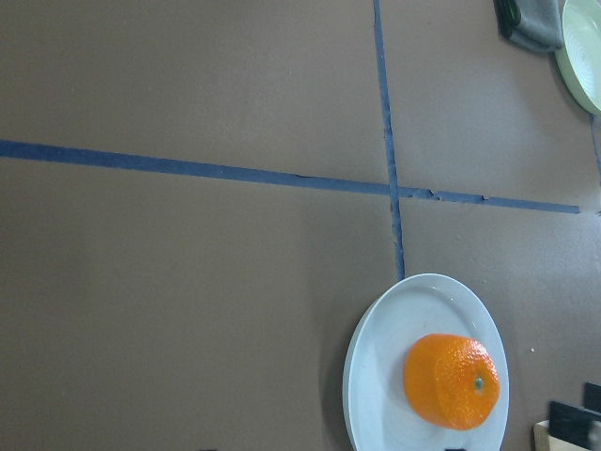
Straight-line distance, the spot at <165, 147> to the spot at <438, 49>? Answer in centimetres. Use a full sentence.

distance from the spot at <165, 147> to the spot at <438, 49> is roughly 32 centimeters

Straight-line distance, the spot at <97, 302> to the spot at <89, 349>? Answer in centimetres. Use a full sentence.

distance from the spot at <97, 302> to the spot at <89, 349> is roughly 3 centimeters

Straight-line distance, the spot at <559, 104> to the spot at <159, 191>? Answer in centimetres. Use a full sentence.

distance from the spot at <559, 104> to the spot at <159, 191> is roughly 55 centimeters

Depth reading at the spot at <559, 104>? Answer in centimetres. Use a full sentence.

From where the picture was taken, the spot at <559, 104> is about 59 centimeters away.

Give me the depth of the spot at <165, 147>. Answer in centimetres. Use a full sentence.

From the viewpoint of this photo, the spot at <165, 147> is 30 centimeters away.

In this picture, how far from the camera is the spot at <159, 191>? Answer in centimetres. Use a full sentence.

Looking through the camera, the spot at <159, 191> is about 29 centimeters away.

